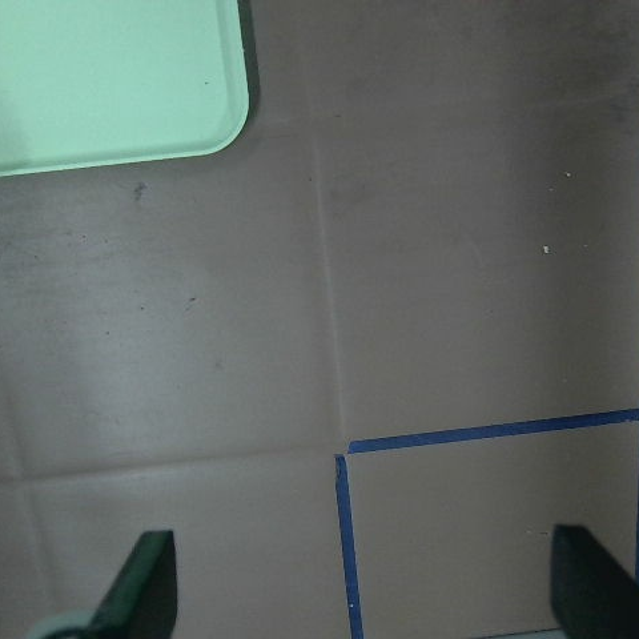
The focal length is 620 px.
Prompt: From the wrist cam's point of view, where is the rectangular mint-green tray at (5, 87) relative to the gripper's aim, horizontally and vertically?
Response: 21.1 centimeters to the left, 18.2 centimeters up

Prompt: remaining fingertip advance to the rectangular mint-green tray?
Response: 25.0 centimeters

